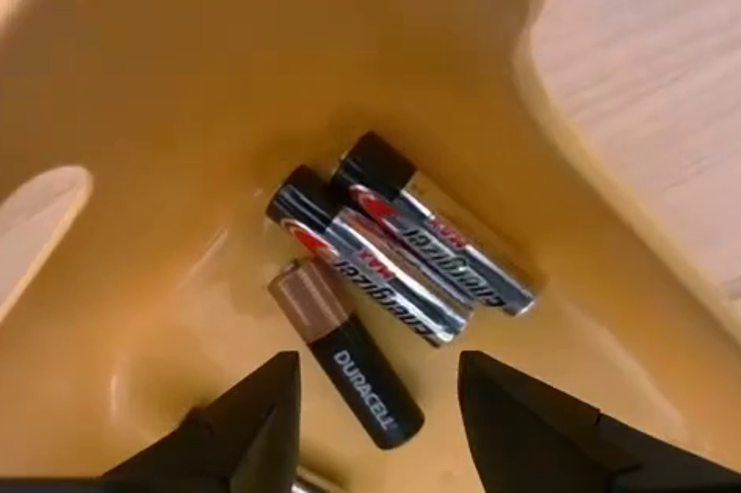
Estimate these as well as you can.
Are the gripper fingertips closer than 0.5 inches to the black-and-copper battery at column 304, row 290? no
